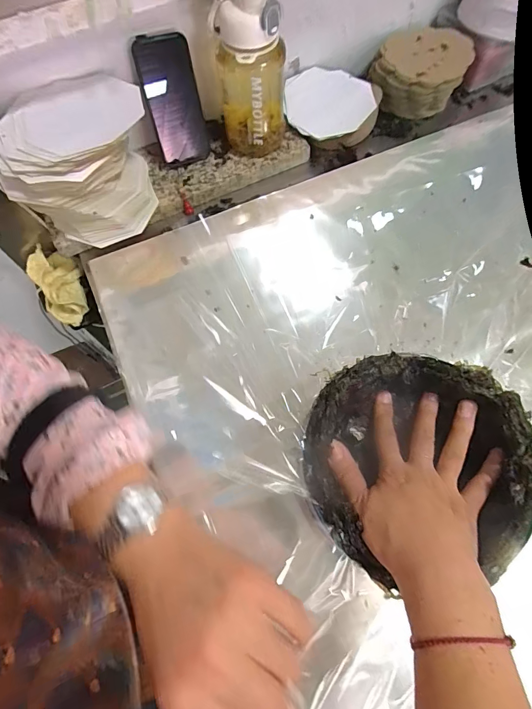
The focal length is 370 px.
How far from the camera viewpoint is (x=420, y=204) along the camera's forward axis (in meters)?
0.539

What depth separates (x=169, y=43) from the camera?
1.650 feet

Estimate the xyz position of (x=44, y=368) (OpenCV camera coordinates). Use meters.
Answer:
(-0.167, 0.011, 0.281)

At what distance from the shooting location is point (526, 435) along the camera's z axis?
0.302m

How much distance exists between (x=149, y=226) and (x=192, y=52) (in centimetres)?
24.9

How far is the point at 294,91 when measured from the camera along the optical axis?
60.3cm

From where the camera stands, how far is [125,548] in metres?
0.234

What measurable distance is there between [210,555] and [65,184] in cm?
43.0

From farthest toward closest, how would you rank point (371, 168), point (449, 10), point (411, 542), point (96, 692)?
point (449, 10) > point (371, 168) > point (411, 542) > point (96, 692)

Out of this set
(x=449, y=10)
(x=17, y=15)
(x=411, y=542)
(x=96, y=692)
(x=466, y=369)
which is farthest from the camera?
(x=449, y=10)

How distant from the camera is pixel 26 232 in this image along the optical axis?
59.3cm

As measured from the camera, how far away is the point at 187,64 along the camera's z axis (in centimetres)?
55.6

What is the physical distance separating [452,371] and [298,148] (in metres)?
0.439

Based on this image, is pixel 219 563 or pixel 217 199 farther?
pixel 217 199

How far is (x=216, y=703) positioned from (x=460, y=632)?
132 millimetres

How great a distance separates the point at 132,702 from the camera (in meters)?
0.215

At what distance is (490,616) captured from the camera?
0.212 metres

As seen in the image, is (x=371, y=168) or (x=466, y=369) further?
(x=371, y=168)

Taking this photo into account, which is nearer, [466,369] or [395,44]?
[466,369]

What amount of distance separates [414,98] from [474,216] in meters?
0.227

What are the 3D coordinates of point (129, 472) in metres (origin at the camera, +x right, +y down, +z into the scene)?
(-0.093, 0.081, 0.256)

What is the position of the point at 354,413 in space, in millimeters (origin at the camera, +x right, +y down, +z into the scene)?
(85, 57, 360)

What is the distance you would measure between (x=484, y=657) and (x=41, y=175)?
0.564 metres
